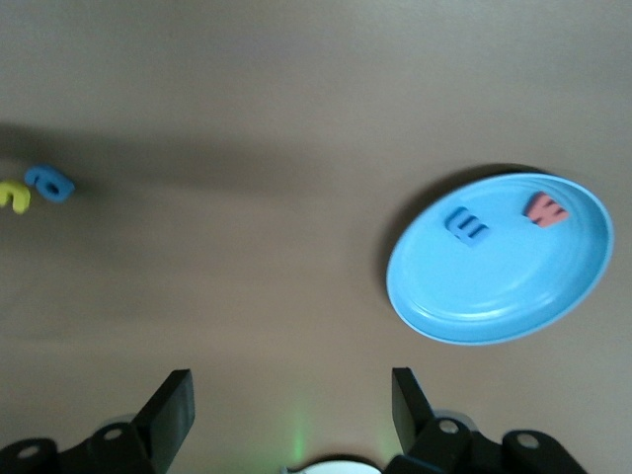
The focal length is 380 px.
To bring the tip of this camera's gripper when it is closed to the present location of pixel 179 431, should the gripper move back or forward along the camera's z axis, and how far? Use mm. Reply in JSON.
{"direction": "back", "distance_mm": 28}

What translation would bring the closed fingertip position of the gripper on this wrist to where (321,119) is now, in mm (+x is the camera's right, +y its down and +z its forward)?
(13, -151, 130)

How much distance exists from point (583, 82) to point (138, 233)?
0.384 meters

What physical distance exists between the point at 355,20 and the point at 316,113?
0.223 feet

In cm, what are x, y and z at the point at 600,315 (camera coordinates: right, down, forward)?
(30.8, 8.4, 41.1)

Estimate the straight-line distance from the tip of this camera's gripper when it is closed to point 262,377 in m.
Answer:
0.336

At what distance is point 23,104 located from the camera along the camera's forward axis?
0.942ft

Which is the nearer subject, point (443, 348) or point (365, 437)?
point (443, 348)

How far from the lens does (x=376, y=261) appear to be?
371 millimetres

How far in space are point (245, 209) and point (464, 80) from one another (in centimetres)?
20.3

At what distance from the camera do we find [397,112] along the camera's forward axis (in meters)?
0.290

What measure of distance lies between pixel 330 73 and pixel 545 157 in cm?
18.8

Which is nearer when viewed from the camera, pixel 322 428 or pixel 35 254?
pixel 35 254

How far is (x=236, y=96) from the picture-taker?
28.4 centimetres

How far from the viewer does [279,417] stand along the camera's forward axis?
524 millimetres

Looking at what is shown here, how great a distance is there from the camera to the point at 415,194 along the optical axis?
330 mm

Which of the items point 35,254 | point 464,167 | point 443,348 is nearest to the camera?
point 464,167

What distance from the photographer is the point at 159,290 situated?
39.3 centimetres

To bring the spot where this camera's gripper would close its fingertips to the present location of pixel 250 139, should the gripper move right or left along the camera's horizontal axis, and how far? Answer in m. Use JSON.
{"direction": "left", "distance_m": 0.043}

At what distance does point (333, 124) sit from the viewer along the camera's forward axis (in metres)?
0.296

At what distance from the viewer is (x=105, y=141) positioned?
11.95 inches

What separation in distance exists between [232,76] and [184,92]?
0.127 feet

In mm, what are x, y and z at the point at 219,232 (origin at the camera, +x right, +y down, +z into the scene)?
(-91, -6, 352)

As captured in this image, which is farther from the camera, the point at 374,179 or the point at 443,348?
the point at 443,348

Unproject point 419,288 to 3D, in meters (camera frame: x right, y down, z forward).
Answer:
(0.100, 0.050, 0.380)

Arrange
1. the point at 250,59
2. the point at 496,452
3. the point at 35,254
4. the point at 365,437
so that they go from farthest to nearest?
1. the point at 365,437
2. the point at 35,254
3. the point at 250,59
4. the point at 496,452

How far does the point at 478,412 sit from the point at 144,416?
516mm
